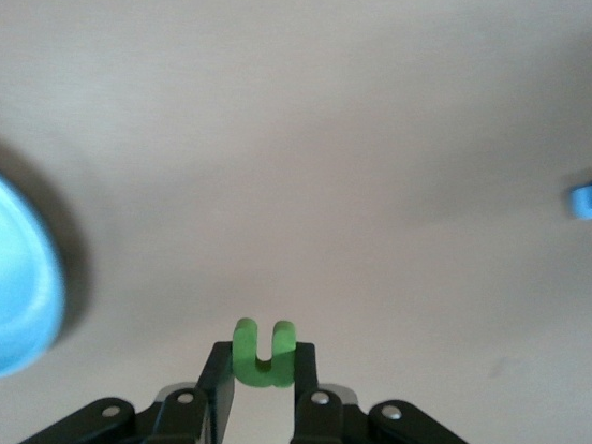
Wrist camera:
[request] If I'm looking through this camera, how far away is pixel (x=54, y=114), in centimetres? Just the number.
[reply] 27.3
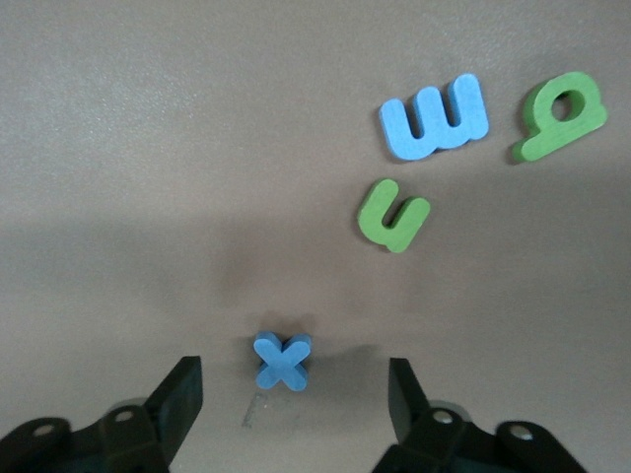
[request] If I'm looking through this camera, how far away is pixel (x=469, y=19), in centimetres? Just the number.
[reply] 13.9
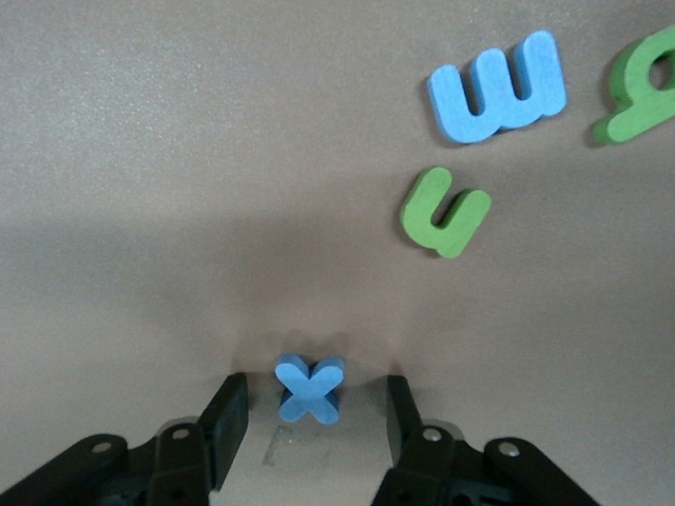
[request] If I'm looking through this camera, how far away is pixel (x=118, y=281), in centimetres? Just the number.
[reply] 14.5
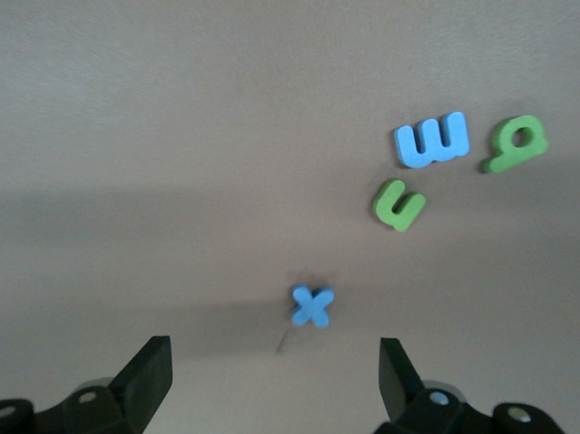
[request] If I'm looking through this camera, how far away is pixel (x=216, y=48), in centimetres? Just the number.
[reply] 19.2
